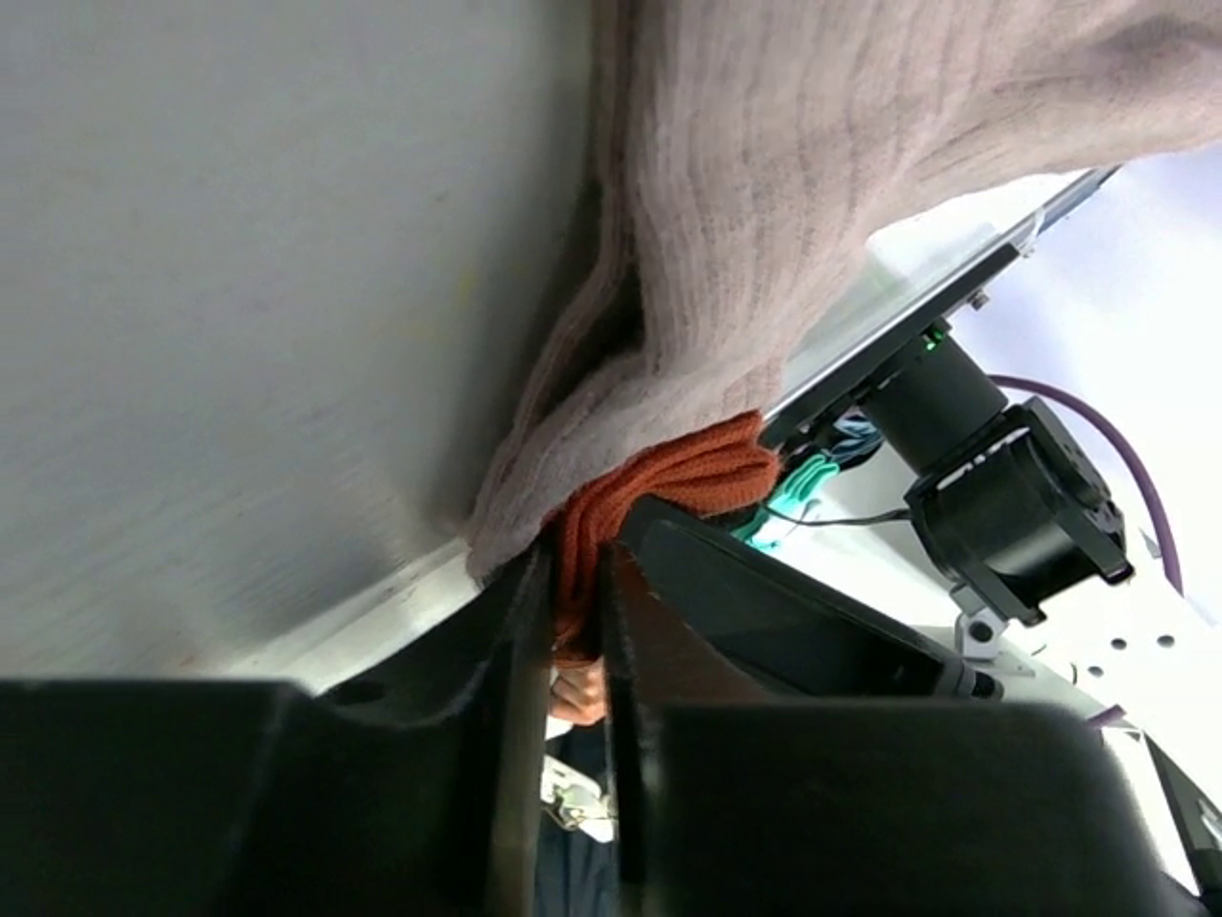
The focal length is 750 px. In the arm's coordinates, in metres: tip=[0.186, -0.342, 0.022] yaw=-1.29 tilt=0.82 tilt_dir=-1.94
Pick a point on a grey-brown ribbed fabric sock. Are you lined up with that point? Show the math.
Grey-brown ribbed fabric sock: pixel (770, 132)
Going straight down, the gripper lands at: (532, 496)
Gap right in the image ≈ 0.036 m
Gap up in the image ≈ 0.086 m
Image right, in the arm's axes = (cos(yaw), sin(yaw)) = (cos(-1.29), sin(-1.29)) = (0.277, -0.961)
Image up, in the arm's axes = (-sin(yaw), cos(yaw)) = (0.961, 0.277)
Move = gap right * image right + gap up * image up = 0.036 * (0.277, -0.961) + 0.086 * (0.961, 0.277) = (0.093, -0.011) m
New position = tip + move = (0.186, -0.342) + (0.093, -0.011) = (0.279, -0.353) m
Distance to move = sqrt(0.093^2 + (-0.011)^2) = 0.094 m
Lined up (within 0.02 m)? 0.094 >= 0.02, so no
